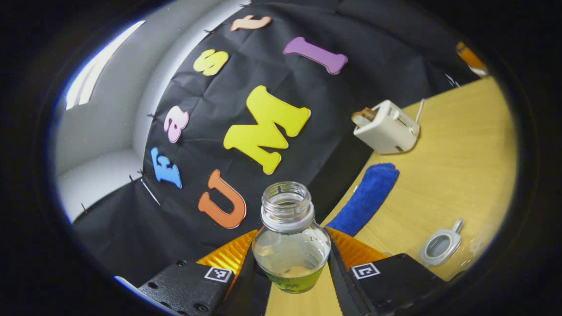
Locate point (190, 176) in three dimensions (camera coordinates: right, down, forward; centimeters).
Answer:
(-49.8, 10.8, 74.6)

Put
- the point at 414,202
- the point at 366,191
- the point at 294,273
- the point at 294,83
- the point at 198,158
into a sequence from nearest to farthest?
the point at 294,273 → the point at 414,202 → the point at 366,191 → the point at 294,83 → the point at 198,158

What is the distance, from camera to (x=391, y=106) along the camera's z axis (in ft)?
1.119

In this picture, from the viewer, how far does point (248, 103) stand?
24.37 inches

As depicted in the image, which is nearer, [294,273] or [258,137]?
[294,273]

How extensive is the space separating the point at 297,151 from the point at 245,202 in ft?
1.140

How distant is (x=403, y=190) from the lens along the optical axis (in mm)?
295

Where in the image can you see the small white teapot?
(439, 244)

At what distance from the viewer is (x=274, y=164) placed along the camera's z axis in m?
0.618

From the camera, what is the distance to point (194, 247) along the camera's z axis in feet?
2.214

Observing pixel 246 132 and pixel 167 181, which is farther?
pixel 167 181

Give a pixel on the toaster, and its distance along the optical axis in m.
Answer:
(387, 127), 0.346 m

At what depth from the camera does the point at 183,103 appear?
28.17 inches

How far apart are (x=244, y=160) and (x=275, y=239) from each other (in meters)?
0.584

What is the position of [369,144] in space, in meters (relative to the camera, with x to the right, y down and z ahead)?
(0.319, -0.060, 0.496)

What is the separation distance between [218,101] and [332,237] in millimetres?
747

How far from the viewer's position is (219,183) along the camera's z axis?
693 mm

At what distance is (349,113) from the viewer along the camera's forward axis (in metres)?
0.559

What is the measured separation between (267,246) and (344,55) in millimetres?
756
